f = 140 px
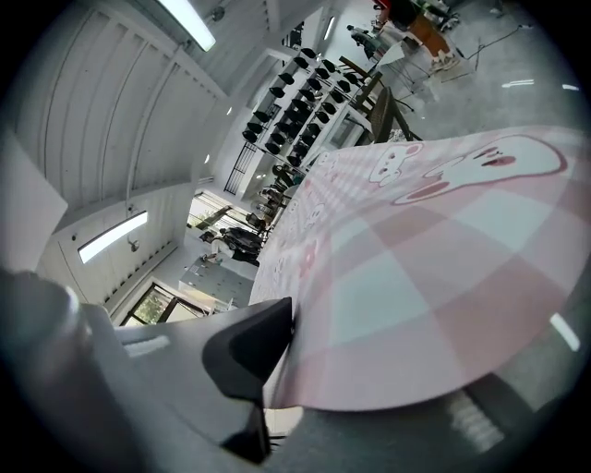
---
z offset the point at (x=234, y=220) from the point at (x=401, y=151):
5.6 meters
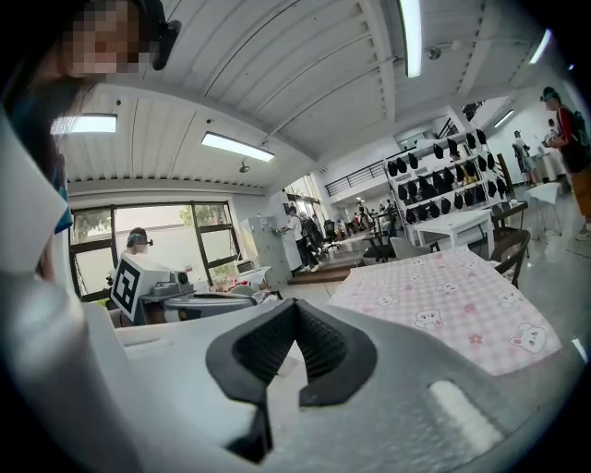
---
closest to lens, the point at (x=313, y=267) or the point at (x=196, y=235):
the point at (x=196, y=235)
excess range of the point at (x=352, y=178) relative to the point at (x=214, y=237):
2.3 meters
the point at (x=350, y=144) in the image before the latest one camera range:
2.1 meters
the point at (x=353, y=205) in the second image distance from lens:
5.2 meters
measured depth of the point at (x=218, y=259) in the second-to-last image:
3.3 meters
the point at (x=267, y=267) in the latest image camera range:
2.6 meters
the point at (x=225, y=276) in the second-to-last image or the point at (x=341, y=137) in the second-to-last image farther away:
the point at (x=225, y=276) in the second-to-last image
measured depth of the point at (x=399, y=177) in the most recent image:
1.9 meters
